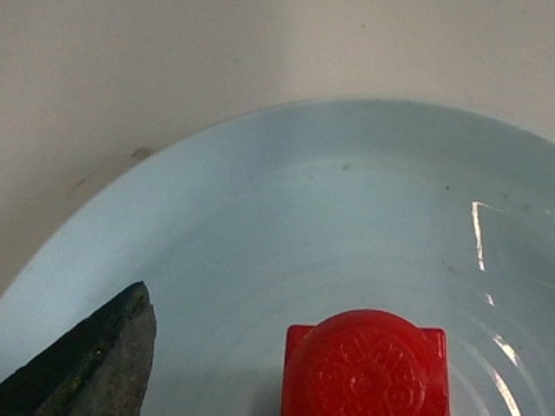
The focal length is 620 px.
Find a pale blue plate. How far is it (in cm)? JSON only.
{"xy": [314, 204], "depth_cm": 17.4}
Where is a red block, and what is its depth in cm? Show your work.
Location: (364, 413)
Edges: (282, 405), (450, 411)
Size in pixels = sqrt((450 - 282)^2 + (411 - 405)^2) = 168 px
Real size ≈ 2.7 cm
Distance = focal length * real size / size in pixels = 620 * 2.7 / 168 = 10.0 cm
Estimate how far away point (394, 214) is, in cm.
17.2
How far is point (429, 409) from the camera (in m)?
0.10
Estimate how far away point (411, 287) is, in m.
0.16
